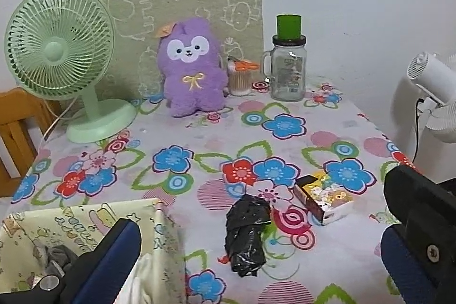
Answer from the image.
Identify which is larger in the physical world, the purple plush or the small packet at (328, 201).

The purple plush

Moving the fabric bin at (62, 225) toward the green fan: up or down, as seen in the picture?

Up

Can you tell me if the fabric bin at (62, 225) is right or left of the small packet in this shot?

Left

is the green fan left or right of the purple plush in this picture?

Left

Which vertical direction in the frame gets the small packet over to the green fan?

Up

In the picture, does the path from the small packet to the purple plush go down or up?

Up

